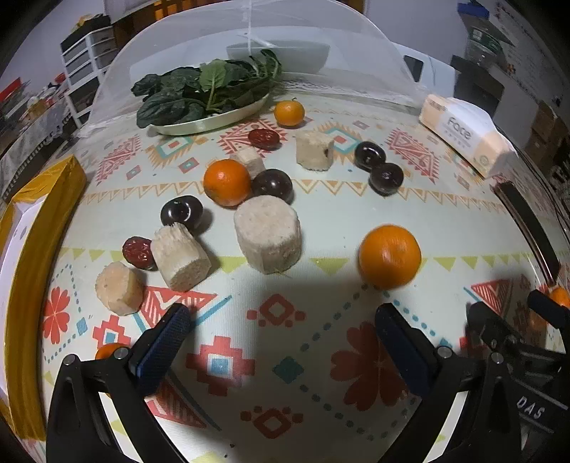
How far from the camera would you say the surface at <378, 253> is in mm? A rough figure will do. 103 millimeters
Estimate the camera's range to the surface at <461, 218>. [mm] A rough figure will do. 153 millimeters
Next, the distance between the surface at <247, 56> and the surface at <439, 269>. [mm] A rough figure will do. 335 millimeters
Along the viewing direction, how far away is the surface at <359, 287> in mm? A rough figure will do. 121 millimeters
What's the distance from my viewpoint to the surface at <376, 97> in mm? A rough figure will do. 268 millimeters
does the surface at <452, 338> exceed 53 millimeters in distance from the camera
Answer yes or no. Yes
